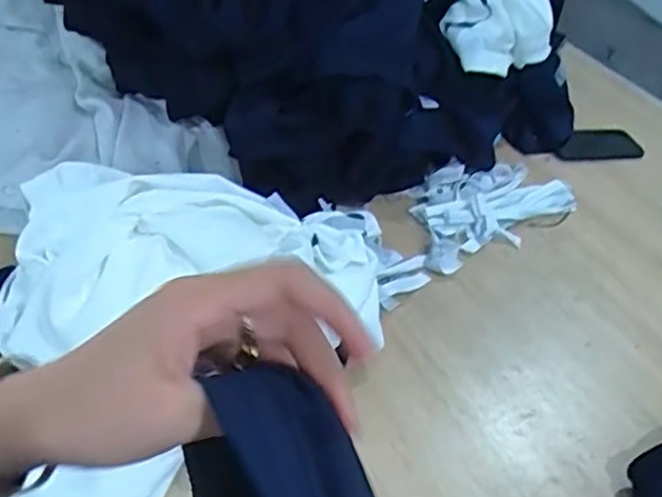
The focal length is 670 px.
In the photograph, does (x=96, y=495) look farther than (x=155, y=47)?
No

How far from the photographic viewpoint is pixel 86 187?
66.8cm

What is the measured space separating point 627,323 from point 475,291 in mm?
182

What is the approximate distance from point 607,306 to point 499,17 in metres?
0.41

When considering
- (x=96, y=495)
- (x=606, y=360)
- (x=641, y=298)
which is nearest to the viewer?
(x=96, y=495)

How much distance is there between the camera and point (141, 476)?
583 mm

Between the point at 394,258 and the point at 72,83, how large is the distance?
0.53 metres

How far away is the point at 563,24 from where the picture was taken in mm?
2292

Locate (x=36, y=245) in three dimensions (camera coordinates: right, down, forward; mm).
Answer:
(-292, -3, 661)

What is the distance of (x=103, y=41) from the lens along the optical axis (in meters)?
0.91

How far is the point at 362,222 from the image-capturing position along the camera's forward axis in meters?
0.80

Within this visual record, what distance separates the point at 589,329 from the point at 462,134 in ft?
1.04

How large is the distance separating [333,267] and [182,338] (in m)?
0.47

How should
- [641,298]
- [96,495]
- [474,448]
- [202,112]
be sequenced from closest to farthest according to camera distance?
[96,495]
[474,448]
[641,298]
[202,112]

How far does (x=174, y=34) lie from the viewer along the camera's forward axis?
0.84 metres

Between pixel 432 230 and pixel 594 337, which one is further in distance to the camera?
pixel 432 230

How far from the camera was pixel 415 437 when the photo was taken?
0.66m

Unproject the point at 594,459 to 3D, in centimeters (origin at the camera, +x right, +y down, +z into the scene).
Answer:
(25.7, 20.7, 66.2)

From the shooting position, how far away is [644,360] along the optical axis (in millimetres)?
766

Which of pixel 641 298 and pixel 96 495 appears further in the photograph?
pixel 641 298

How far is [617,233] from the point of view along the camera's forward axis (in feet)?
3.04

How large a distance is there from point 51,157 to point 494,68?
58.9cm

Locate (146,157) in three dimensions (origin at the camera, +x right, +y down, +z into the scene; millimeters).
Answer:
(-249, -123, 904)
